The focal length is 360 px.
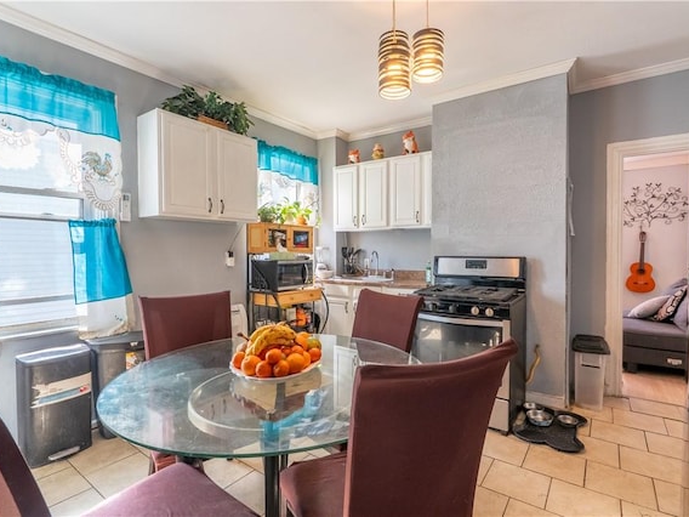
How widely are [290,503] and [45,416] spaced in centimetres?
186

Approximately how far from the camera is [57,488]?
76.9 inches

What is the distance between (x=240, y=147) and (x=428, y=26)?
180 cm

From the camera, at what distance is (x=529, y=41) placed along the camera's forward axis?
2495 millimetres

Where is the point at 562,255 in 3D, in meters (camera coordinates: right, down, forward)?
(1.69, -0.02, 2.80)

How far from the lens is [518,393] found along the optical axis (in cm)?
265

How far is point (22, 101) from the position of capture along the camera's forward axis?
222cm

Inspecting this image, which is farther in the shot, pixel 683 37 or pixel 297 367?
pixel 683 37

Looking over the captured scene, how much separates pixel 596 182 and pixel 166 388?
3.46 meters

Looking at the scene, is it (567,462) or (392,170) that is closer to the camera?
(567,462)

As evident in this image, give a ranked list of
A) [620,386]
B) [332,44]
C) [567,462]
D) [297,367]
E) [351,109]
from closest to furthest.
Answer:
[297,367] → [567,462] → [332,44] → [620,386] → [351,109]

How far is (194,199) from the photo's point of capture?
2.93 meters

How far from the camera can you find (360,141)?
4566mm

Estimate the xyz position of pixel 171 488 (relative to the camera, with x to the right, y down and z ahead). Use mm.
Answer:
(-559, 744, 1194)

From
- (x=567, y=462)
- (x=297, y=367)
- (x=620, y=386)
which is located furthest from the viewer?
(x=620, y=386)

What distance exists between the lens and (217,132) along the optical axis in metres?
3.07

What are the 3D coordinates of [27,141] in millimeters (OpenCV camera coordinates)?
(-1927, -713, 2259)

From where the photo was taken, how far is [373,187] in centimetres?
409

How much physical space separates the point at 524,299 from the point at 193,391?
2515 mm

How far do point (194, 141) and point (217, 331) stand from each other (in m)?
1.58

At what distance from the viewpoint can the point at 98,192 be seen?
8.39 ft

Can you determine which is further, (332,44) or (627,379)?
(627,379)

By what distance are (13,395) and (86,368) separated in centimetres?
41
